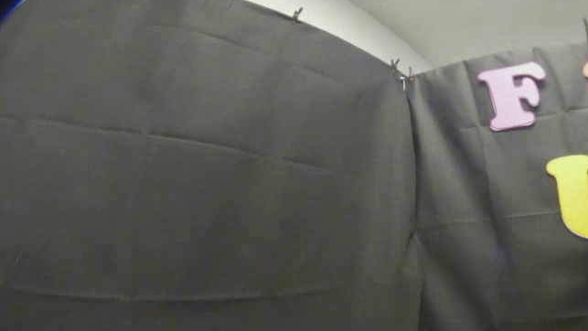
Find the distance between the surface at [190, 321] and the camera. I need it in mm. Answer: Around 487 millimetres.
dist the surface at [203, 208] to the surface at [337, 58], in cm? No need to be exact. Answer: Around 85 centimetres.
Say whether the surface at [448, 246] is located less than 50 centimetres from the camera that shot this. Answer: No.
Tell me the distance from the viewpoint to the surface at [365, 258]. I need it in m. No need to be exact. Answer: Around 0.80 metres.
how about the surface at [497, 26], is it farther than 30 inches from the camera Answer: Yes.
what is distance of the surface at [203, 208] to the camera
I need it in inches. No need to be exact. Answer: Around 24 inches.
